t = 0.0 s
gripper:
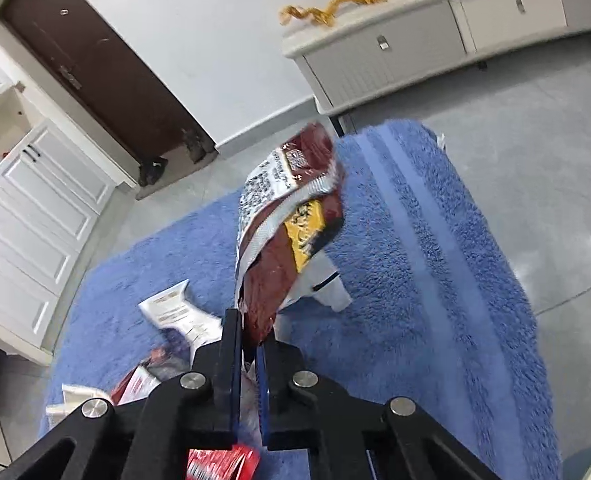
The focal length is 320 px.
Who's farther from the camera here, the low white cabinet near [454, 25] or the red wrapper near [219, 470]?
The low white cabinet

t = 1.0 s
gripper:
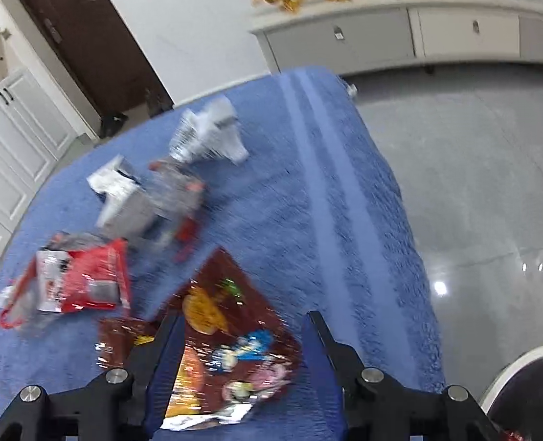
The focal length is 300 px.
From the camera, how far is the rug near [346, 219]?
0.206 metres

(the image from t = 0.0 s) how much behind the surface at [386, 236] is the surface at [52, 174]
1.407 metres

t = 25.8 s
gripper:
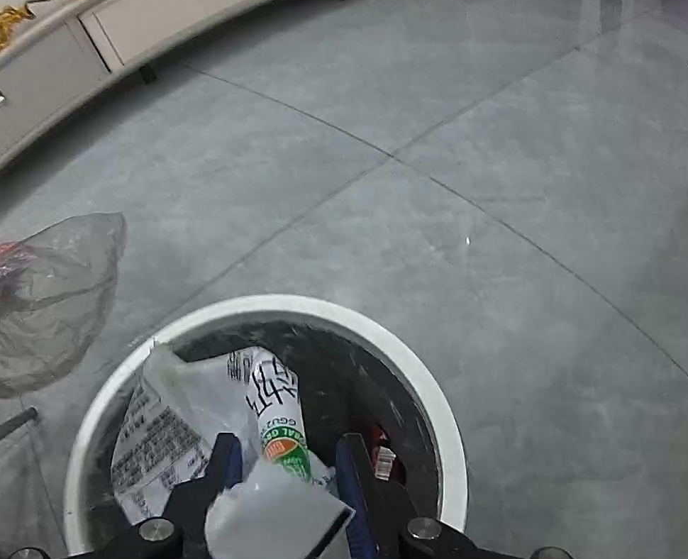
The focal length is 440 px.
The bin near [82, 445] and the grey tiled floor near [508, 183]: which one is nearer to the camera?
The bin

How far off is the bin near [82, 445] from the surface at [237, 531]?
0.238 metres

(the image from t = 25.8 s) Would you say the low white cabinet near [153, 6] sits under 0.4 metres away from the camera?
No

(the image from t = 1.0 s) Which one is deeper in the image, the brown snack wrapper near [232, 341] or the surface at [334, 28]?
The surface at [334, 28]

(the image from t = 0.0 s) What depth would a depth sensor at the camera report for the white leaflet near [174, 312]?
0.273 metres

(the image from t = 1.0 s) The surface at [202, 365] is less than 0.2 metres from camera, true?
Yes

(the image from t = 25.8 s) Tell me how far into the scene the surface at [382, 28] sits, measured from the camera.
1.205 metres

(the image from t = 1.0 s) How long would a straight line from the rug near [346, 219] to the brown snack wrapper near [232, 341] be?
0.111 metres

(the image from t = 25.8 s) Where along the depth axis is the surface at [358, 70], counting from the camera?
1.032 metres

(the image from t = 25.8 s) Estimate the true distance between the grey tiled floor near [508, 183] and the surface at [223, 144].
0.602 metres

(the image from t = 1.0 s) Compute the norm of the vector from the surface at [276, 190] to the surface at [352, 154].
0.073 metres

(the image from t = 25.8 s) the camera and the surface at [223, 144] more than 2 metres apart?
No

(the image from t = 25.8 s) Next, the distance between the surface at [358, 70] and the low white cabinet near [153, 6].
0.666 metres

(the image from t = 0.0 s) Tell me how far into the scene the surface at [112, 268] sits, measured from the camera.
0.466 metres

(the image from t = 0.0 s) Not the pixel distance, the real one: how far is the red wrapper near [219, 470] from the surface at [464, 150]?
1.007 metres

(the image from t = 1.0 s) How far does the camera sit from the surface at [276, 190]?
0.246 metres

